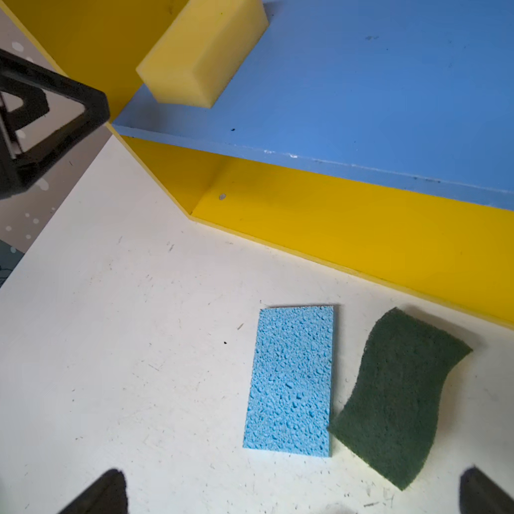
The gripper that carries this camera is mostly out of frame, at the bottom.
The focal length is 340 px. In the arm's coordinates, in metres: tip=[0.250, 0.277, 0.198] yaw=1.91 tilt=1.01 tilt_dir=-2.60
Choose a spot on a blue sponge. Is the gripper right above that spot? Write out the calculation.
Blue sponge: pixel (291, 382)
Going straight down, the gripper lands at: (371, 494)
Offset right in the image ≈ -0.059 m
Offset up in the image ≈ 0.080 m
Image right, in the arm's axes = (cos(yaw), sin(yaw)) = (cos(1.91), sin(1.91)) = (-0.333, 0.943)
Image up, in the arm's axes = (-sin(yaw), cos(yaw)) = (-0.943, -0.333)
Move = offset right × image right + offset up × image up = -0.059 × (-0.333, 0.943) + 0.080 × (-0.943, -0.333) = (-0.056, -0.082) m
Goal = tip + move = (0.250, 0.277) + (-0.056, -0.082) = (0.194, 0.195) m
Distance to move = √((-0.056)² + (-0.082)²) = 0.099 m
Lined up (within 0.02 m)? 0.099 ≥ 0.02, so no
